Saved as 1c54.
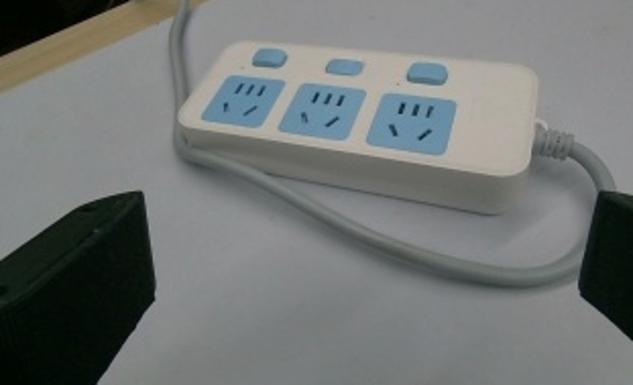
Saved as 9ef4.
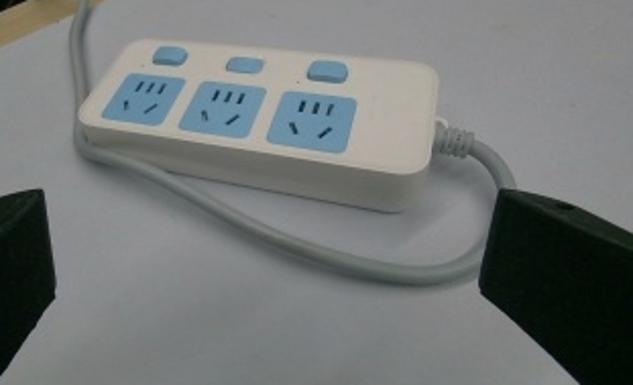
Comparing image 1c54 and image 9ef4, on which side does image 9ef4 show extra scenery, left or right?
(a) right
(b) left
a
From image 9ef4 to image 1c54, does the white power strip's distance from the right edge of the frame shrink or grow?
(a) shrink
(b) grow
a
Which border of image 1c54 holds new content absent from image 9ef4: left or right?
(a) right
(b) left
b
